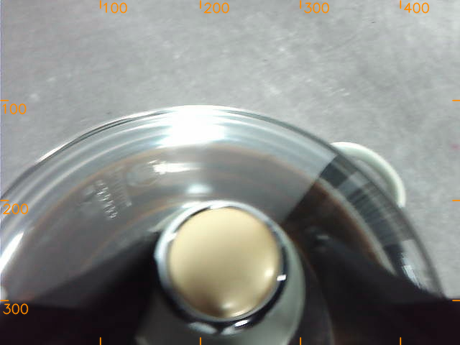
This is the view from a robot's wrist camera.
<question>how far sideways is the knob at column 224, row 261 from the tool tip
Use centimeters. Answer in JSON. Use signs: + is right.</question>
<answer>{"right_cm": -0.4}</answer>
